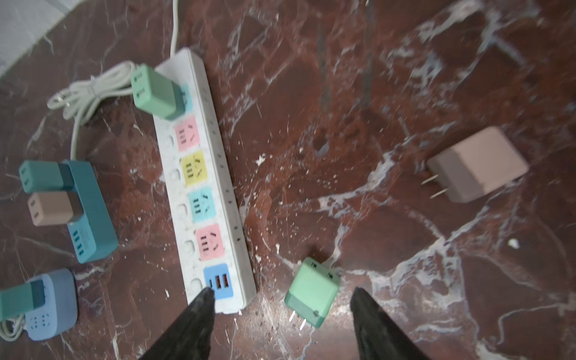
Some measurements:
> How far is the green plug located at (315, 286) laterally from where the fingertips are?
About 35mm to the right, I think.
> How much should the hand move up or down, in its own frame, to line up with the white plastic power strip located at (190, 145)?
Nudge it 13mm up.
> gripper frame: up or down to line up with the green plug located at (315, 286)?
It's down.
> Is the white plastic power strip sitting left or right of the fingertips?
My answer: left.
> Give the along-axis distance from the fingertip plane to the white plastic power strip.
About 178mm.
